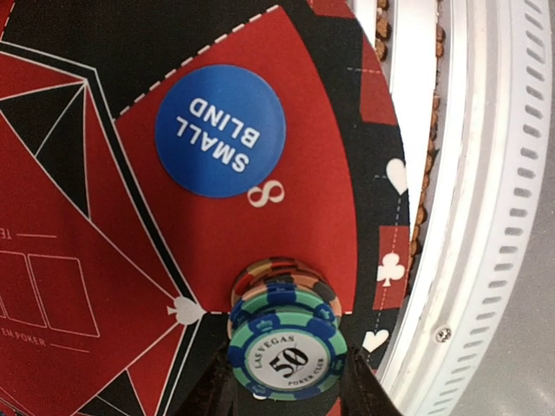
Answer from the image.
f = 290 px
Query: From the fingertips, how would one move along the gripper's axes to arrive at the blue disc located at (220, 120), in inches?
Result: Left: 1.0 in, up: 3.0 in, forward: 1.6 in
